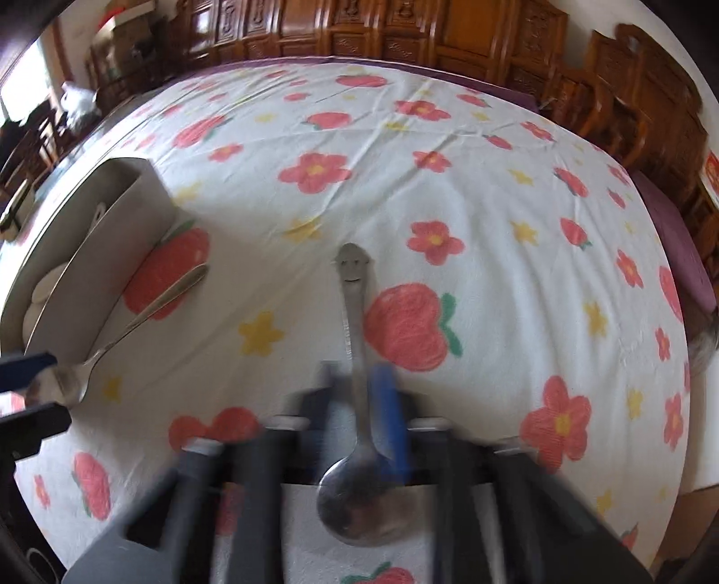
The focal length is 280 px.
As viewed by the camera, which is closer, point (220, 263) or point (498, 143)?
point (220, 263)

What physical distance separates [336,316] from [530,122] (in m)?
0.417

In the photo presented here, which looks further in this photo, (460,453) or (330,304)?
(330,304)

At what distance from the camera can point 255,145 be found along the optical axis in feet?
0.737

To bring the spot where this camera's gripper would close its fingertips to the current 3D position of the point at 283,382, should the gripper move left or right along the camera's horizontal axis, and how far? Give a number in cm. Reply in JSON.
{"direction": "left", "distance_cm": 3.7}

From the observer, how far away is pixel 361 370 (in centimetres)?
13.0

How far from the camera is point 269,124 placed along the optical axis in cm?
24.7

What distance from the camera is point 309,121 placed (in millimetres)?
246

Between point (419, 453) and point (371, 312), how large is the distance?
0.276ft

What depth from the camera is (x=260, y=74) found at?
14.57 inches

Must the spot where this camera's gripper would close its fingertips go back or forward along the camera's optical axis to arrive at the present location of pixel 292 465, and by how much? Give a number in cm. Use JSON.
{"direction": "back", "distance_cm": 6.5}

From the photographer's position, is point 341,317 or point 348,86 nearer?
point 341,317

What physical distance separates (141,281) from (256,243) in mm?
94

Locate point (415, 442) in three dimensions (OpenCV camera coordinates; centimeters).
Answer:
(1.7, 4.2, 7.5)

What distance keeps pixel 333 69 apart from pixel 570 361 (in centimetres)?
53.1

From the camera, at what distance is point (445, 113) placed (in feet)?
0.873

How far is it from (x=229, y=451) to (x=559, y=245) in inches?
9.43

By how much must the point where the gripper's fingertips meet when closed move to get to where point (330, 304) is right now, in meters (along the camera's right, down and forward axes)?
(-0.015, -0.036, 0.018)

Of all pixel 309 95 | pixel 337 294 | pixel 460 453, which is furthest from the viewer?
pixel 309 95

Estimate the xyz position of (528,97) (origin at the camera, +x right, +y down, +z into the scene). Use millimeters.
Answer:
(592, -714, 619)

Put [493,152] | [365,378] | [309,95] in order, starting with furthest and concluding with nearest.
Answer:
[309,95] > [493,152] > [365,378]

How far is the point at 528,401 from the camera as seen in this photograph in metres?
0.121

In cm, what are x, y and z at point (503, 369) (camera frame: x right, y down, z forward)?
(7.7, 3.5, 13.0)

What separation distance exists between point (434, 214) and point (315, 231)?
0.081m

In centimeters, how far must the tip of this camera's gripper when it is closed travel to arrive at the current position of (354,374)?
0.4

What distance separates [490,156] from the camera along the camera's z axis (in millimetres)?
223

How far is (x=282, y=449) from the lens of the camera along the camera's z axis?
67 millimetres
